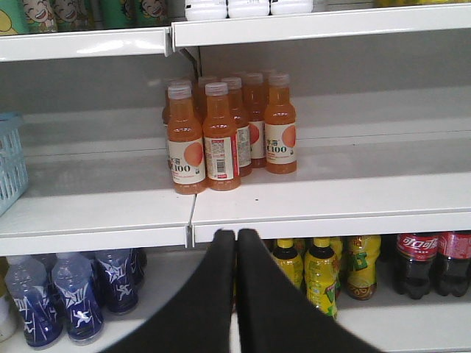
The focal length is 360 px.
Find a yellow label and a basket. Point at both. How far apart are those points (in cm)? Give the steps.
Yellow label: at (319, 270), depth ≈ 68.8 cm
Basket: at (13, 176), depth ≈ 67.8 cm
Gap in the image plane ≈ 59.6 cm
Depth gap = 68.8 - 67.8 = 1.0 cm
Total distance = sqrt(gap in the image plane^2 + depth gap^2) = sqrt(59.6^2 + 1.0^2) = 59.6 cm
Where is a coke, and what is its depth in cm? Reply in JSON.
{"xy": [416, 248], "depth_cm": 75.3}
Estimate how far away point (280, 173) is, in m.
0.745
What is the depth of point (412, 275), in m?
0.779
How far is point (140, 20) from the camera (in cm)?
72.1
